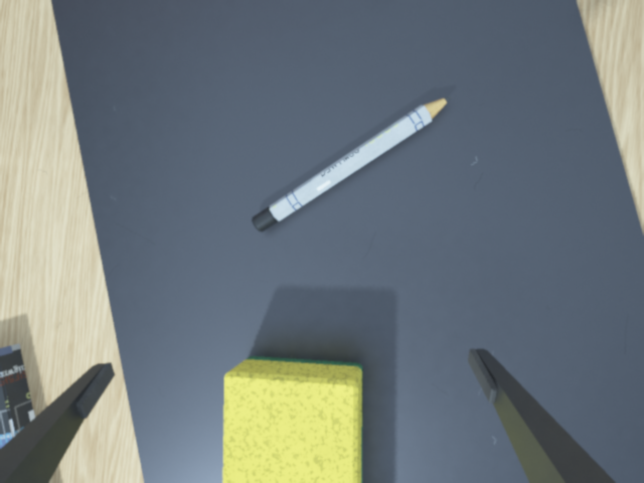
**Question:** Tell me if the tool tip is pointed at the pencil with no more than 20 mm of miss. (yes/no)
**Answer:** No

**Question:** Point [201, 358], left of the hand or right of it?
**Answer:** Left

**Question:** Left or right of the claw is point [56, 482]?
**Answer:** Left

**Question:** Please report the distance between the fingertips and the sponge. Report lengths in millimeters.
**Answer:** Approx. 95 mm

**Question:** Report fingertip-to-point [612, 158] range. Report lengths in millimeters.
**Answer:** Approx. 190 mm

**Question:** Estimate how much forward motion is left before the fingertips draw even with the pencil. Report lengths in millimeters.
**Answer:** Approx. 120 mm

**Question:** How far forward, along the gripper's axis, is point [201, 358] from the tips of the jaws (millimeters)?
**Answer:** Approx. 98 mm

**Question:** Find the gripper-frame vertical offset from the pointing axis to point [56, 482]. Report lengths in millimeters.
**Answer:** Down: 168 mm

